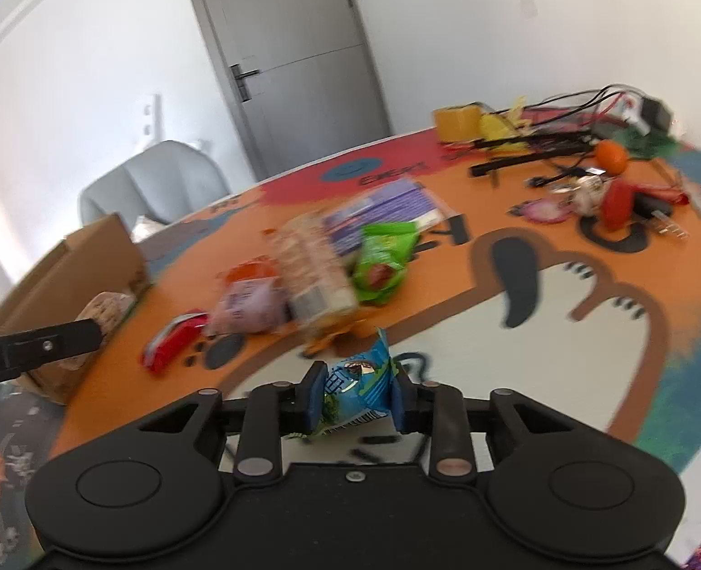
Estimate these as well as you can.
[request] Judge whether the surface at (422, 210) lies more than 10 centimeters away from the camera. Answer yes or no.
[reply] yes
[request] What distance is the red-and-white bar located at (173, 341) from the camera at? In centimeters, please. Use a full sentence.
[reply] From where the picture was taken, the red-and-white bar located at (173, 341) is about 23.6 centimeters away.
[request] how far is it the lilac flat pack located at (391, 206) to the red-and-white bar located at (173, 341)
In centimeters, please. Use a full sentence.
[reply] The real-world distance between the lilac flat pack located at (391, 206) and the red-and-white bar located at (173, 341) is approximately 20.3 centimeters.
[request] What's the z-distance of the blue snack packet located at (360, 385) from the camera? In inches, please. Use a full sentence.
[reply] The camera is separated from the blue snack packet located at (360, 385) by 4.7 inches.
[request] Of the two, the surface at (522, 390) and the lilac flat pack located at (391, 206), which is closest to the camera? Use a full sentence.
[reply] In this photo, of the surface at (522, 390) and the lilac flat pack located at (391, 206), the one closer to the camera is the surface at (522, 390).
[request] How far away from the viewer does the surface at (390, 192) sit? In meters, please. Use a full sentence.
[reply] The surface at (390, 192) has a depth from the camera of 0.273 meters.
